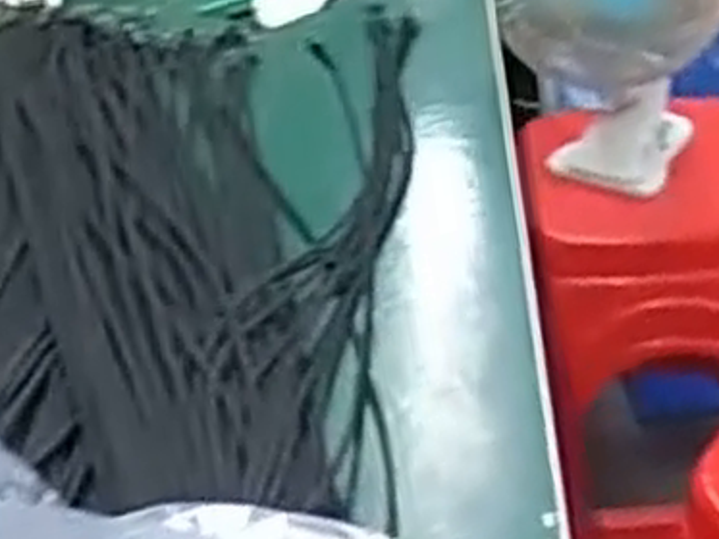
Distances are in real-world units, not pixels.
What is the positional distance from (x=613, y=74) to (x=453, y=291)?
26.3 centimetres

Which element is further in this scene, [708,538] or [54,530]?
[708,538]

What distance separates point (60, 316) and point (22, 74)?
270mm

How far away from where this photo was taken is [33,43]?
3.247ft

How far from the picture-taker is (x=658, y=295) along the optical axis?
1.344 metres

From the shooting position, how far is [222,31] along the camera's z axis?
3.529ft

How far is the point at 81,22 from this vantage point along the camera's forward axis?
3.417ft

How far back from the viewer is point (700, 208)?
1.315 m

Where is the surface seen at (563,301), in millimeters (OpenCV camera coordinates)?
(195, 31, 1367)

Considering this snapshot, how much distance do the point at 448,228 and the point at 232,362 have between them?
2.500 feet

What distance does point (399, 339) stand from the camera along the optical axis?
4.430 feet

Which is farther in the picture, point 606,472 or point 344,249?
point 606,472

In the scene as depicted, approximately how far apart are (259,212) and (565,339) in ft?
1.924

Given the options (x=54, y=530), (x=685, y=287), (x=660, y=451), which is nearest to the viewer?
(x=54, y=530)

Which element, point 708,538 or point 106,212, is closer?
point 106,212

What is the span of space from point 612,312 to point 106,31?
1.842 feet

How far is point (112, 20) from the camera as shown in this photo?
3.507 ft

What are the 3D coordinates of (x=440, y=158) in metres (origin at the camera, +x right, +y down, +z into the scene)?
(0.079, -0.108, 1.396)

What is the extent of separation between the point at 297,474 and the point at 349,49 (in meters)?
0.481

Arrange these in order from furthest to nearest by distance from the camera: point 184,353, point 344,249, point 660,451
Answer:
point 660,451 → point 344,249 → point 184,353

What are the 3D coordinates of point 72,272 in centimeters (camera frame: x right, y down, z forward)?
(-14.7, 0.1, 76.1)

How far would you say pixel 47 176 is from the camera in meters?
0.831

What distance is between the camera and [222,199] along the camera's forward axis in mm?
862
